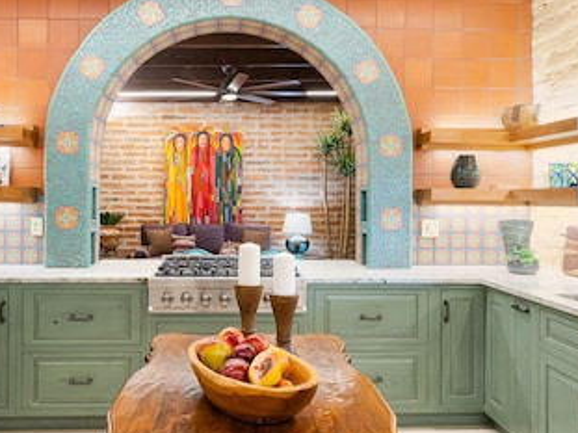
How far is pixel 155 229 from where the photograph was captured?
23.3 feet

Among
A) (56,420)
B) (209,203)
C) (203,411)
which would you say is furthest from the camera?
(209,203)

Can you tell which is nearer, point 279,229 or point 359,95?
point 359,95

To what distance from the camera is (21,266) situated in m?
3.63

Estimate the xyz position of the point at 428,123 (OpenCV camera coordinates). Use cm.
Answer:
(92, -62, 404)

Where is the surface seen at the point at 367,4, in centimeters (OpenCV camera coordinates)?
(50, -140, 395)

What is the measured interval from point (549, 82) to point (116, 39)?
9.11ft

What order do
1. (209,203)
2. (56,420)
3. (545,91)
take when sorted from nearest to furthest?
(56,420), (545,91), (209,203)

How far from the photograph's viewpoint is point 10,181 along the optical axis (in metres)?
3.69

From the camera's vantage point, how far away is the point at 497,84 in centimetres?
411

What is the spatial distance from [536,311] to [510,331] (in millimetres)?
288

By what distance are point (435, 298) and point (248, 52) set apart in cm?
322

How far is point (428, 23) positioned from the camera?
402 cm

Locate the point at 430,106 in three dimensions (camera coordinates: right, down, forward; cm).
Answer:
(93, -73, 404)

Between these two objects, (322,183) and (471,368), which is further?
(322,183)

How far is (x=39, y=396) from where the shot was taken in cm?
325

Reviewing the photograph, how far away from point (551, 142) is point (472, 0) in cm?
109

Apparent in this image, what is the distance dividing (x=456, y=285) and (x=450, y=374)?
514 mm

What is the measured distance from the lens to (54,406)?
3.26 metres

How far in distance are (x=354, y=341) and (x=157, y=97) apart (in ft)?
16.5

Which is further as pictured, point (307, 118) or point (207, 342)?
point (307, 118)

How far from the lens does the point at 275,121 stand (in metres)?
7.80

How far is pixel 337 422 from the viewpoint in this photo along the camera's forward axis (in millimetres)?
1464
